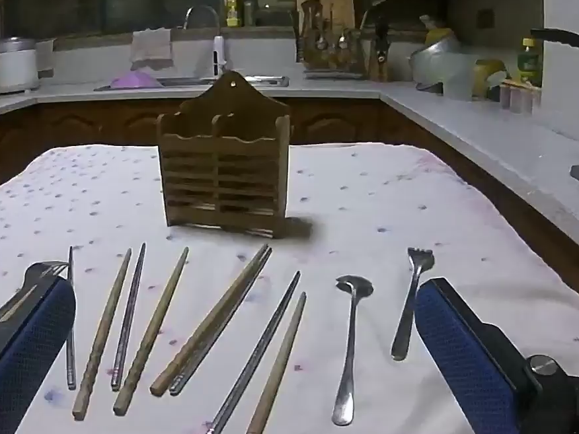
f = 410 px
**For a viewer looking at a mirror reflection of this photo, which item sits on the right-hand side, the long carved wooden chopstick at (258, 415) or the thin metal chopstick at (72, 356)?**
The thin metal chopstick

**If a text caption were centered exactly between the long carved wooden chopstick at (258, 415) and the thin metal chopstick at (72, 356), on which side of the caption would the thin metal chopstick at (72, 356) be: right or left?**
Left

